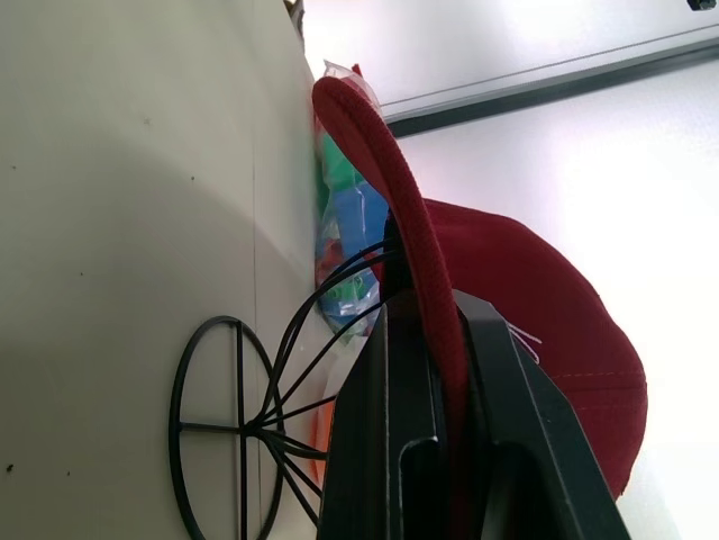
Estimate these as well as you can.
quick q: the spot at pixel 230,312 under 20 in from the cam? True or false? true
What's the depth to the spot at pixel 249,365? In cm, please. I'd say 26.1 cm.
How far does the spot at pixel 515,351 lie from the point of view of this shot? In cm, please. It's about 6.6 cm away.
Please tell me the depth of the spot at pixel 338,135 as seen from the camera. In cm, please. Roughly 8.6 cm.
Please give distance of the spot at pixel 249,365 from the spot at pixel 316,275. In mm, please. ~201 mm
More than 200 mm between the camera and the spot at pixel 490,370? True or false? false
